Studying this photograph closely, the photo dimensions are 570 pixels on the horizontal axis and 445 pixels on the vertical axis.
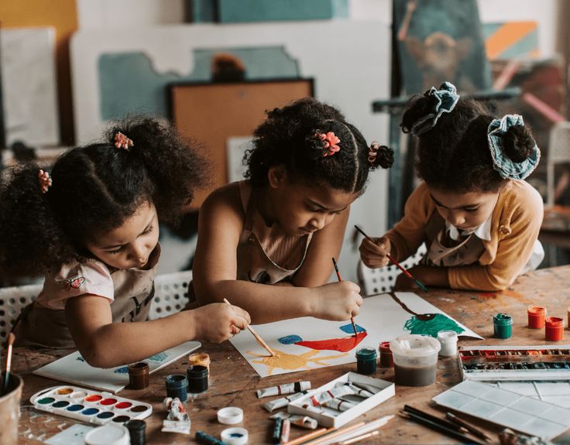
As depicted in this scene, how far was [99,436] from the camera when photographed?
39.4 inches

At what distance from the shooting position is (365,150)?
158 centimetres

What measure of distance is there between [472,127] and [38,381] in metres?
1.13

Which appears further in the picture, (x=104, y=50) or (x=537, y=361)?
(x=104, y=50)

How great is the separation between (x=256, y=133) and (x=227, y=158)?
74.9 inches

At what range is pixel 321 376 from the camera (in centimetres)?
125

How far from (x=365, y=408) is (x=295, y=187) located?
0.62 metres

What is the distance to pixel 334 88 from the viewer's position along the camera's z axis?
3609 millimetres

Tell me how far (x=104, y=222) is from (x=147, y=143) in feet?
0.77

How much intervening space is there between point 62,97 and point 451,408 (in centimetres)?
293

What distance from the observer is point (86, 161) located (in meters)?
1.37

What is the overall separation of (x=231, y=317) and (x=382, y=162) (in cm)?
55

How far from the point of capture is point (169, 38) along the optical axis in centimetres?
340

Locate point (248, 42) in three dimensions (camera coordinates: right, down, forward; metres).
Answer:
(-0.20, -0.97, 3.47)

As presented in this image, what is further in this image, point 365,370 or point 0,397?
point 365,370

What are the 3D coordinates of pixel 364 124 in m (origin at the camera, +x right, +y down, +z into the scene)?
(0.45, -0.56, 3.68)

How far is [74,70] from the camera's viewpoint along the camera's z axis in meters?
3.33

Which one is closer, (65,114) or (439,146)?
(439,146)

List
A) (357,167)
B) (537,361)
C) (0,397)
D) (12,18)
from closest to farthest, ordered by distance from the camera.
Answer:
(0,397), (537,361), (357,167), (12,18)

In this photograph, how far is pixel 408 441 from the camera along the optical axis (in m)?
1.01

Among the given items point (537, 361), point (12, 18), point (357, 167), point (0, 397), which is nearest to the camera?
point (0, 397)

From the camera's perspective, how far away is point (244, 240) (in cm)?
172

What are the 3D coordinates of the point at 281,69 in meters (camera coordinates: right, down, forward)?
(-0.02, -0.84, 3.54)
